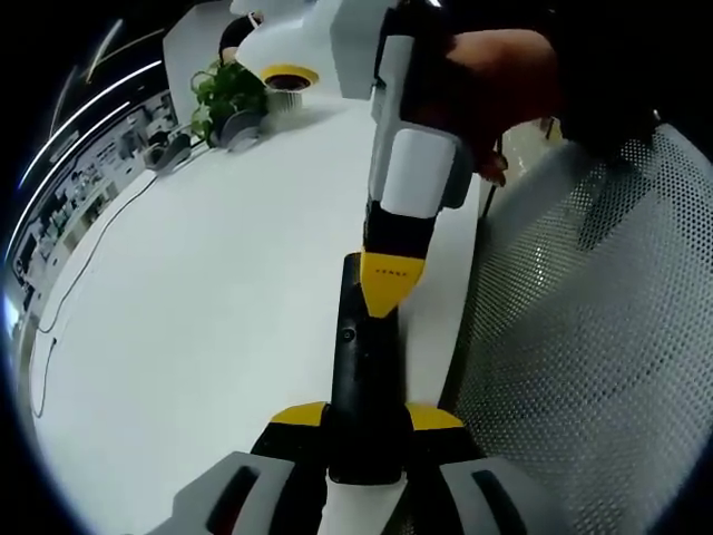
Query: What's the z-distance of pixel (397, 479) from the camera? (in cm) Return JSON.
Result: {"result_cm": 8.4}
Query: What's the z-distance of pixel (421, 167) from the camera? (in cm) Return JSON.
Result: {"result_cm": 7.1}
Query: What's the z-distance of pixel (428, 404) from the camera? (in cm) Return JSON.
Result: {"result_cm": 12.5}
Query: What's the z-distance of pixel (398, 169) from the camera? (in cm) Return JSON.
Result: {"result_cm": 7.3}
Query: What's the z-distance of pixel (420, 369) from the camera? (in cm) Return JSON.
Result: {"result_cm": 13.8}
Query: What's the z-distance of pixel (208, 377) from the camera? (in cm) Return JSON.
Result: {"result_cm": 13.1}
